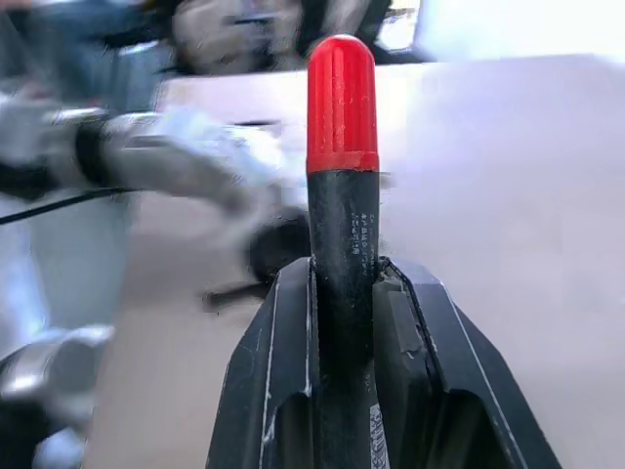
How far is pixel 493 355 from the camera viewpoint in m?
0.064

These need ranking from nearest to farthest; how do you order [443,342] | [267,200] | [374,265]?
[443,342], [374,265], [267,200]

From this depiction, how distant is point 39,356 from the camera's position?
362 millimetres

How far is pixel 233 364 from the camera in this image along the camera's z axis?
0.065 m

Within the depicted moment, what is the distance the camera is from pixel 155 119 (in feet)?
0.962

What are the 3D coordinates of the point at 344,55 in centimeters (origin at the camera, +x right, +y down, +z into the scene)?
(0.8, -4.1, 8.8)

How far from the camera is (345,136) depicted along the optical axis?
8.6cm

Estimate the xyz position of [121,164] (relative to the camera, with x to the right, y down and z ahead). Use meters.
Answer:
(-0.142, -0.054, 0.292)

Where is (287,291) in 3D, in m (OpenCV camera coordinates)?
(-0.004, 0.011, 0.078)

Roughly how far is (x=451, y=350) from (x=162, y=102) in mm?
616

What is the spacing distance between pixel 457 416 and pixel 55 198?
352 mm

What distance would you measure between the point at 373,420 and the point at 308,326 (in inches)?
1.43

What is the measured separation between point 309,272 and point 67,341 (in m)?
0.396

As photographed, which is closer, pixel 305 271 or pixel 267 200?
pixel 305 271

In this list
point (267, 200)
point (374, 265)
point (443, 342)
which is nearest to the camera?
point (443, 342)

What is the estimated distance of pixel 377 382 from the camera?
7.2cm

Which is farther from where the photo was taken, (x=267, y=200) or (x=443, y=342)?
(x=267, y=200)

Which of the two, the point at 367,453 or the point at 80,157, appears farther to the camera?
the point at 80,157

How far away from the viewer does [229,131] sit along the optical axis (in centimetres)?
30.1

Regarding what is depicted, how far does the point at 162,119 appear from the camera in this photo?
0.957 ft

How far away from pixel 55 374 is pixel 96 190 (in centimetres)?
19.4

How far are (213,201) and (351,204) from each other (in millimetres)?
229

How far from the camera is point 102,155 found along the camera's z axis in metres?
0.293
